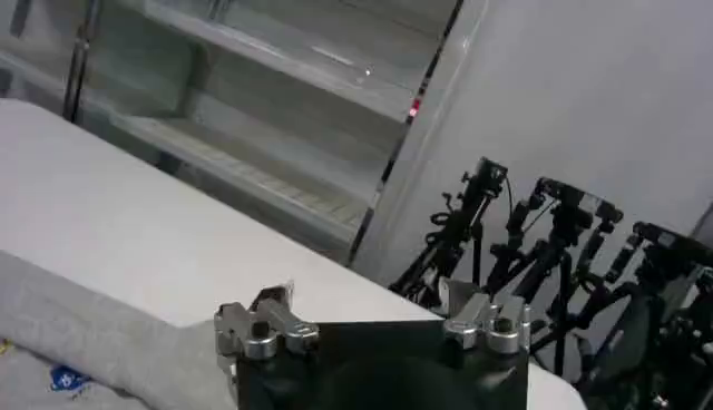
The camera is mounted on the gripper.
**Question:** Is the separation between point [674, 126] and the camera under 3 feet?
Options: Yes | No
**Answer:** No

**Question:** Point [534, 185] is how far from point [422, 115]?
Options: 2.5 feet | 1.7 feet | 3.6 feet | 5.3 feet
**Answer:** 1.7 feet

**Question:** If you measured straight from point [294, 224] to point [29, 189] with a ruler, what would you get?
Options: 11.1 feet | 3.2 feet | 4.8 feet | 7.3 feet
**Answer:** 3.2 feet

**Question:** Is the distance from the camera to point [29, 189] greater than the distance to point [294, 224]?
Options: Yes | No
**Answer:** No

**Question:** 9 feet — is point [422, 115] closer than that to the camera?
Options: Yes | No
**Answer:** Yes

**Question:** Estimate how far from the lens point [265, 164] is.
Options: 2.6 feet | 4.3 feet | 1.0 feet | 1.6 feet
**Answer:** 4.3 feet

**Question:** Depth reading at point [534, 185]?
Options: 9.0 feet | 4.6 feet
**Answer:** 4.6 feet

